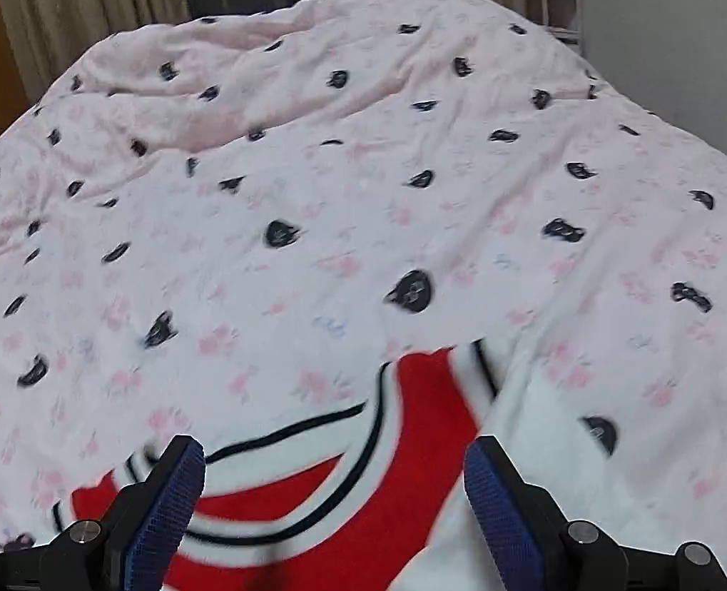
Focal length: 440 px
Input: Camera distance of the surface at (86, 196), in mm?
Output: It's about 518 mm away.
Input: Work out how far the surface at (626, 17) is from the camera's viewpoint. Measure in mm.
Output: Its depth is about 1180 mm.
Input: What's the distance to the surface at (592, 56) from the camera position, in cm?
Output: I'd estimate 147 cm.
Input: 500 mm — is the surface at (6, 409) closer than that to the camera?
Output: Yep
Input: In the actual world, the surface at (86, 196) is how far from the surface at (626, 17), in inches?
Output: Roughly 70 in in a straight line.
